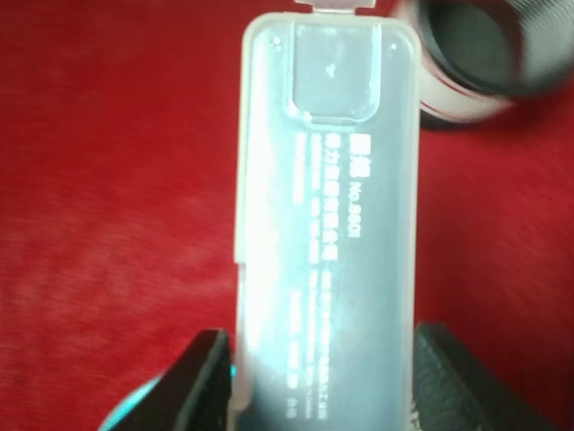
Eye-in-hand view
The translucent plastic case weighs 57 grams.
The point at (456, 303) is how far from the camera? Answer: 31.3 centimeters
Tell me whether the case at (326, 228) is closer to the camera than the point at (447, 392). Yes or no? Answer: no
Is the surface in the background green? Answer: No, the background surface is red.
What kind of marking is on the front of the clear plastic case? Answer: White printed text
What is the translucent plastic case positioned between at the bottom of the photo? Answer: It is between the two dark gripper fingers.
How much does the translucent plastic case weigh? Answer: 57 grams
